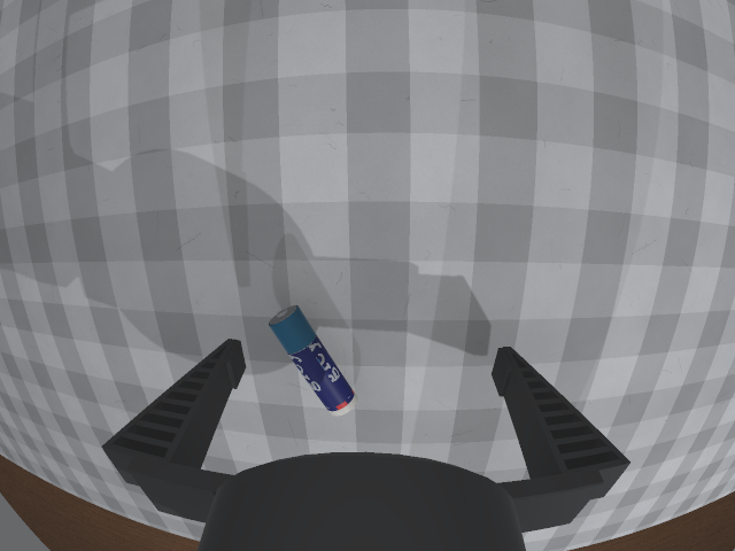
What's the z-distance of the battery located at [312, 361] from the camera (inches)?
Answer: ~6 in
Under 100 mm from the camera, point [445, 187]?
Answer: No
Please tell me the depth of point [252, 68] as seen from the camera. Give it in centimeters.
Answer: ~12 cm
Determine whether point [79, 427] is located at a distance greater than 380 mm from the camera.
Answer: No
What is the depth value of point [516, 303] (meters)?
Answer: ~0.14 m
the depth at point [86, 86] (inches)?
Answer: ~5 in
